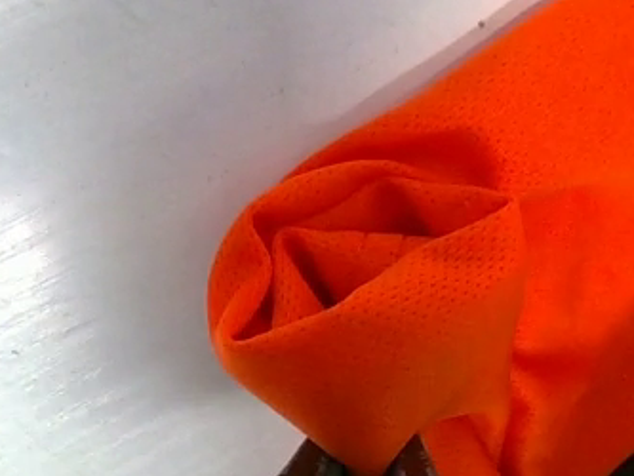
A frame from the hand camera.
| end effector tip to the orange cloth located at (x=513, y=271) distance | 4.5 cm. |
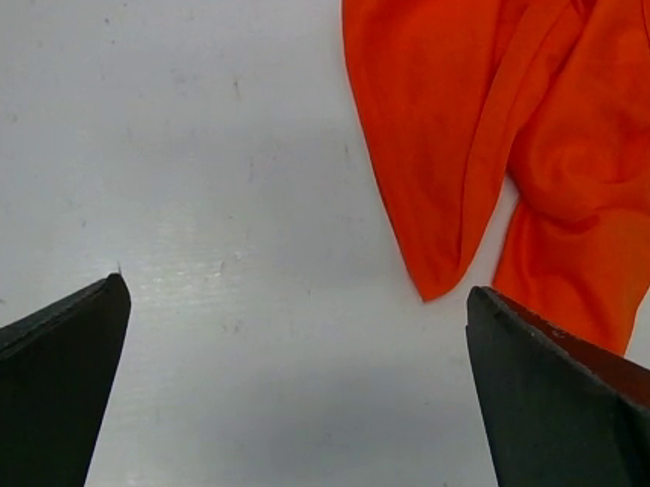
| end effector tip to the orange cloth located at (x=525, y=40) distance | 31.1 cm. |
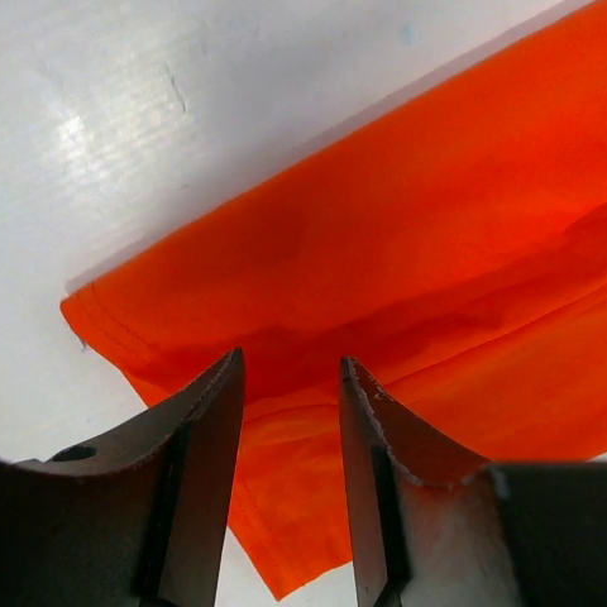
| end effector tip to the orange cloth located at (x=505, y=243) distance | 12.0 cm. |
